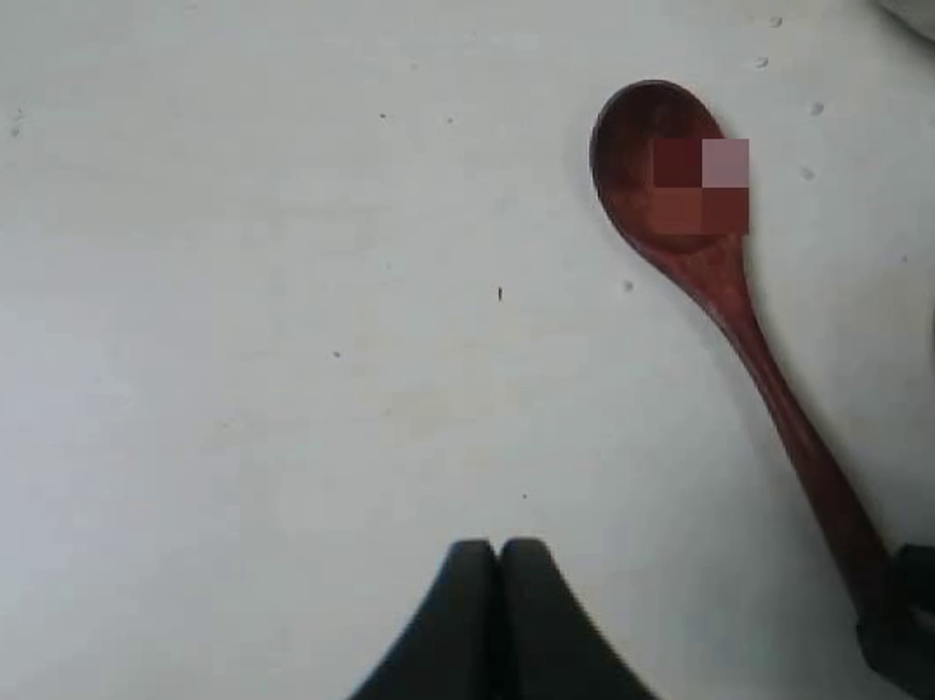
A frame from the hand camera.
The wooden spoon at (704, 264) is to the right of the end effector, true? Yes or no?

Yes

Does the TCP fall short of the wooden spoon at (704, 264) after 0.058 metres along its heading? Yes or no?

Yes

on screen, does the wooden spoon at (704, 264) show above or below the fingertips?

Above

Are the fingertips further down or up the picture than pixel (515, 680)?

Up

